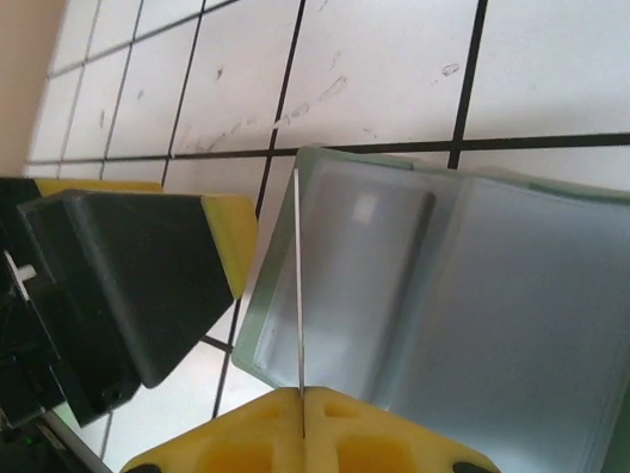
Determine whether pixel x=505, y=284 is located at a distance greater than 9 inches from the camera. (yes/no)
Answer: No.
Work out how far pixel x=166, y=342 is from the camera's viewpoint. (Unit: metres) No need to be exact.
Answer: 0.13
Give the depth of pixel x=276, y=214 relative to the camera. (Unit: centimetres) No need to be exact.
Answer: 23
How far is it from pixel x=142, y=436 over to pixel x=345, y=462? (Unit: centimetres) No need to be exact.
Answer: 24
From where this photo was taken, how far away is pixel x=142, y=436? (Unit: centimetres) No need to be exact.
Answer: 26
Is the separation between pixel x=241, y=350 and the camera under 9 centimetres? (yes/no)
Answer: No.
